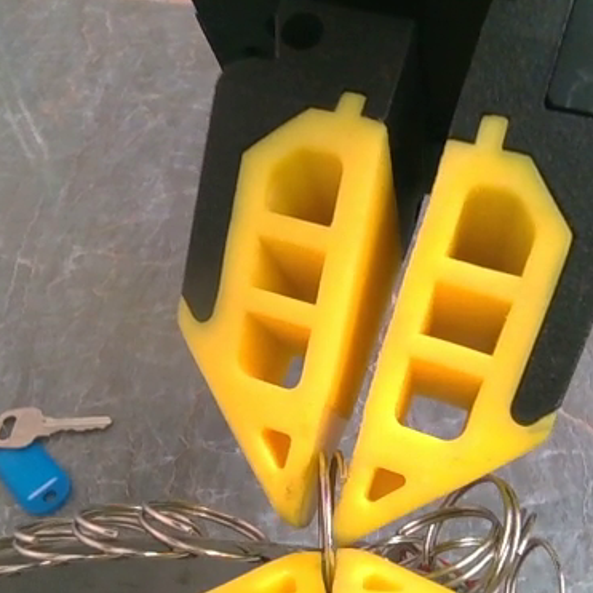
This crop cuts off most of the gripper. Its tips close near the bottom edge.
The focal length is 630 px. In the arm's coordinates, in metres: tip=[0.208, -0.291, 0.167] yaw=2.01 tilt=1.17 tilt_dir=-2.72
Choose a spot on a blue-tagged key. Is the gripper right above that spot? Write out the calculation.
Blue-tagged key: at (29, 475)
Going straight down, the gripper lands: below the image
Gap right in the image ≈ -0.130 m
Gap up in the image ≈ 0.105 m
Image right, in the arm's axes = (cos(yaw), sin(yaw)) = (cos(2.01), sin(2.01)) = (-0.425, 0.905)
Image up, in the arm's axes = (-sin(yaw), cos(yaw)) = (-0.905, -0.425)
Move = gap right × image right + gap up × image up = -0.130 × (-0.425, 0.905) + 0.105 × (-0.905, -0.425) = (-0.040, -0.162) m
Target = tip + move = (0.208, -0.291) + (-0.040, -0.162) = (0.168, -0.453) m
Distance to move = √((-0.040)² + (-0.162)²) = 0.167 m
Lined up (within 0.02 m)? 0.167 ≥ 0.02, so no
